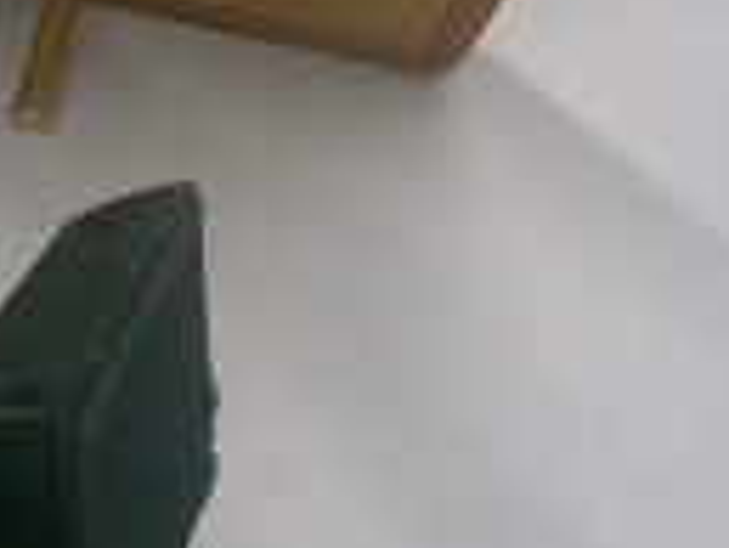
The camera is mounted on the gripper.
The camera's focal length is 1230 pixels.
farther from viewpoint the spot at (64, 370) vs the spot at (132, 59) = spot at (132, 59)
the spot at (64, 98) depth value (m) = 0.249
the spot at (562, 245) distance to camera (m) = 0.259
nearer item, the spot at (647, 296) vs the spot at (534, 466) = spot at (534, 466)
